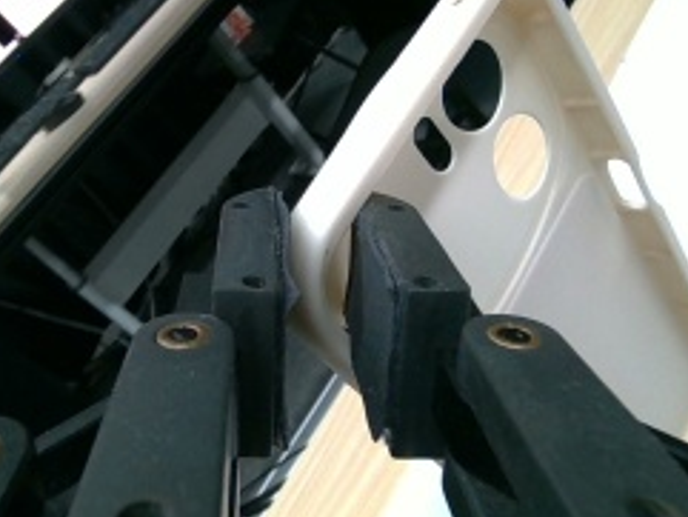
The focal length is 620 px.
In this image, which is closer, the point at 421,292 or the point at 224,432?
the point at 224,432

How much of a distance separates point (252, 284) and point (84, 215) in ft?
5.514

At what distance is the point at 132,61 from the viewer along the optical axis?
1081 mm

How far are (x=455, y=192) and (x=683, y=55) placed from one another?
1.310ft

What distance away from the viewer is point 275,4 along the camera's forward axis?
1.981 m

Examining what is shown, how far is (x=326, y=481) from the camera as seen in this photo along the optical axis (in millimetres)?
407

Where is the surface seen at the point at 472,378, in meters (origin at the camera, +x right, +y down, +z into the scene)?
(0.015, 0.014, 0.074)

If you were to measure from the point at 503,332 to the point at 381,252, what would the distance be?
0.022m

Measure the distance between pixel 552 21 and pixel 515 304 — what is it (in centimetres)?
7.3

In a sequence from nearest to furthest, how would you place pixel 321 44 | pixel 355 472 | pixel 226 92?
1. pixel 355 472
2. pixel 226 92
3. pixel 321 44

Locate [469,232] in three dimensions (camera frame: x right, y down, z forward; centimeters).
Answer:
(3.1, -0.6, 15.8)

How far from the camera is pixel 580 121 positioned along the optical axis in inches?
7.05

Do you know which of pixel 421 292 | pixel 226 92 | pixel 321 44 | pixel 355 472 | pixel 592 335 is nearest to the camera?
pixel 421 292

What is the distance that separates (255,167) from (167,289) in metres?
0.543

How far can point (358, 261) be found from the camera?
0.333 feet

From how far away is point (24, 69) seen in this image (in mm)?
1625

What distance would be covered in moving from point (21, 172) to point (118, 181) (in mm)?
730

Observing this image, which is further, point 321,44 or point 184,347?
point 321,44

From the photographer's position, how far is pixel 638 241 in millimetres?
201

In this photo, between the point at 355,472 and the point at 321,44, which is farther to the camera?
the point at 321,44

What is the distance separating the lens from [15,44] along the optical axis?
131.1cm

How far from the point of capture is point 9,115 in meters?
1.652

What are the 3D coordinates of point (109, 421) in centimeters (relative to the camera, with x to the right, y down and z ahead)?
(-2.3, 1.6, 6.0)
